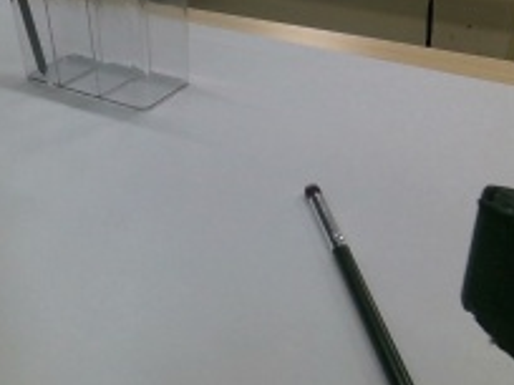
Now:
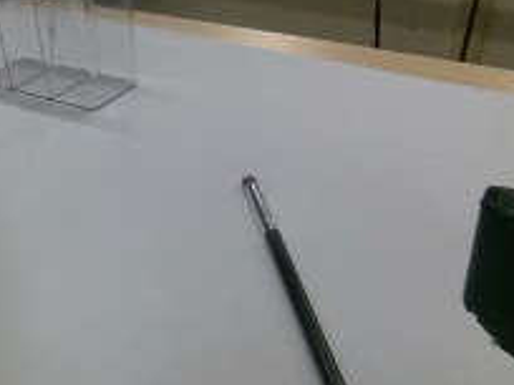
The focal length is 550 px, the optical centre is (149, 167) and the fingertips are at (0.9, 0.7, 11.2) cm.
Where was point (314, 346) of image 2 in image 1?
[396, 382]
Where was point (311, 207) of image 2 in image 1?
[379, 221]
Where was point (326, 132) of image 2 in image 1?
[391, 138]
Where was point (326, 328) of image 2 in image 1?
[407, 361]
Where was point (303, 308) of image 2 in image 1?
[380, 335]
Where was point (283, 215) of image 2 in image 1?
[351, 228]
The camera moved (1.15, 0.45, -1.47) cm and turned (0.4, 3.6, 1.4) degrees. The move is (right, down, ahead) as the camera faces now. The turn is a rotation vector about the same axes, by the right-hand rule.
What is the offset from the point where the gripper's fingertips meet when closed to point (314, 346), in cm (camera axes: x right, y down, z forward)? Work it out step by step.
Same point in image 1: (396, 382)
Lens distortion: small
With the camera's turn undone = (396, 382) rotated by (-0.4, -3.6, -1.4) degrees = (361, 375)
Disparity in x = 361 − 314 = 47 px
Pixels from centre = 361 − 149 = 212 px
Depth = (focal length × move right − pixels from centre × move ahead) / disparity = (550 × 1.15 − 212 × (-1.47)) / 47 = (632.5 − (-311.64)) / 47 = 944.14 / 47 = 20.1 cm
Right of the camera = (x − centre x) × depth / focal length = (314 − 149) × 20.1 / 550 = 6.0 cm
Down from the camera = (y − centre y) × depth / focal length = (346 − 167) × 20.1 / 550 = 6.5 cm
Offset = (right, down, depth) − fingertips = (6.0, 6.5, 20.1) − (0.9, 0.7, 11.2) = (5.1, 5.8, 8.9) cm
Between the fingers? no
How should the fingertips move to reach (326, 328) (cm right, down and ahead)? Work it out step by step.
Same point in image 1: (407, 361)
Lens distortion: small
With the camera's turn undone = (407, 361) rotated by (-0.4, -3.6, -1.4) degrees = (371, 354)
Disparity in x = 371 − 326 = 45 px
Pixels from centre = 371 − 149 = 222 px
Depth = (focal length × move right − pixels from centre × move ahead) / disparity = (550 × 1.15 − 222 × (-1.47)) / 45 = (632.5 − (-326.34)) / 45 = 958.84 / 45 = 21.3 cm
Right of the camera = (x − centre x) × depth / focal length = (326 − 149) × 21.3 / 550 = 6.9 cm
Down from the camera = (y − centre y) × depth / focal length = (328 − 167) × 21.3 / 550 = 6.2 cm
Offset = (right, down, depth) − fingertips = (6.9, 6.2, 21.3) − (0.9, 0.7, 11.2) = (6.0, 5.5, 10.1) cm
Between the fingers? no
